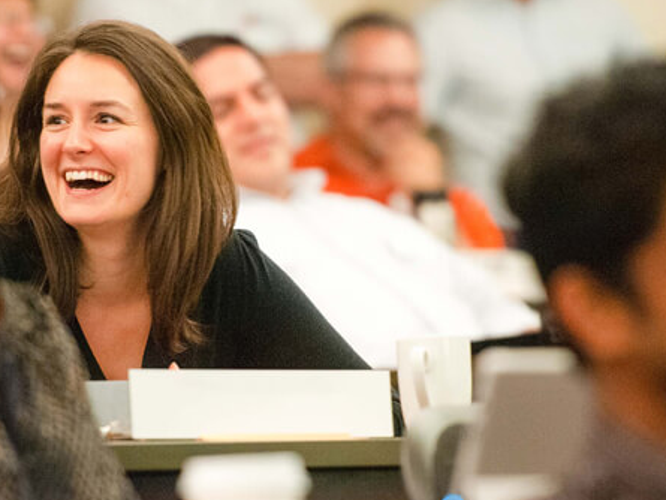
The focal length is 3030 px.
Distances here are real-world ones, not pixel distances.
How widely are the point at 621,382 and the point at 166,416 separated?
184cm

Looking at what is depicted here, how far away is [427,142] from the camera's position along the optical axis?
32.6ft

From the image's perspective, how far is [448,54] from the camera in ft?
34.2

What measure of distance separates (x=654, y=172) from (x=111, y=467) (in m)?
1.38

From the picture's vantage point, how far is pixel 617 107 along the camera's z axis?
7.02 feet

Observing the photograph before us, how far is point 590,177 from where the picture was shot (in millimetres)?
2112

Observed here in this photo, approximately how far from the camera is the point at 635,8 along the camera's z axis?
1148 centimetres

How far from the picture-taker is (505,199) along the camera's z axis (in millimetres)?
2272

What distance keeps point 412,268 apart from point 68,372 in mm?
4226

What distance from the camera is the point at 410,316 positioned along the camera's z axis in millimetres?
7240

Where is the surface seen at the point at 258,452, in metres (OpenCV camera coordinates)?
(-0.09, 0.25, 3.78)

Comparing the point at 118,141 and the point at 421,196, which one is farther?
the point at 421,196

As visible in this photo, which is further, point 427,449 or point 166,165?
point 166,165

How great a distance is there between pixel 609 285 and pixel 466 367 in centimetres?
225

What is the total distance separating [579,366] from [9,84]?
5907mm

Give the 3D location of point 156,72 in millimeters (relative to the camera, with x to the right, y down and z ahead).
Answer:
(-291, -292, 4982)

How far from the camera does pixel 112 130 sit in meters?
4.99

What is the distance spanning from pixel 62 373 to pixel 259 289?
178cm

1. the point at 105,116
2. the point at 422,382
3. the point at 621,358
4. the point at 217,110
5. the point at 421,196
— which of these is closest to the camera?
the point at 621,358

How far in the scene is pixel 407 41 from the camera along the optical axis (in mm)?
9243

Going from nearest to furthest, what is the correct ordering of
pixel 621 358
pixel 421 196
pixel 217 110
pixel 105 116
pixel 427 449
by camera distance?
pixel 621 358, pixel 427 449, pixel 105 116, pixel 217 110, pixel 421 196

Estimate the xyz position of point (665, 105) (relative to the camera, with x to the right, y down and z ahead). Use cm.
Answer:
(23, -10, 213)

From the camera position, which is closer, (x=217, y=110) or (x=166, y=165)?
(x=166, y=165)
